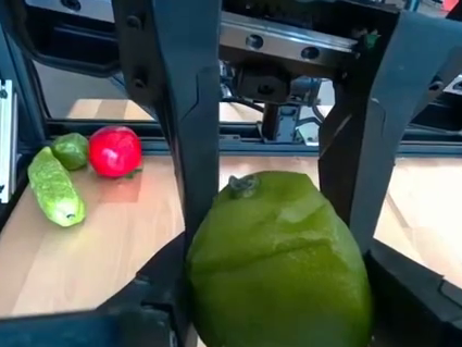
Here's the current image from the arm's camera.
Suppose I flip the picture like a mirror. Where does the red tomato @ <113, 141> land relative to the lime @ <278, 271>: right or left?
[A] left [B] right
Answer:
[B] right
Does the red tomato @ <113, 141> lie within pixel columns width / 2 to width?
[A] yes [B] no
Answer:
[B] no
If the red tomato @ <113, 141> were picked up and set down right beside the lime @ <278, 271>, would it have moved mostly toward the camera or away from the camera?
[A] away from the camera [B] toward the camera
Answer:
[B] toward the camera
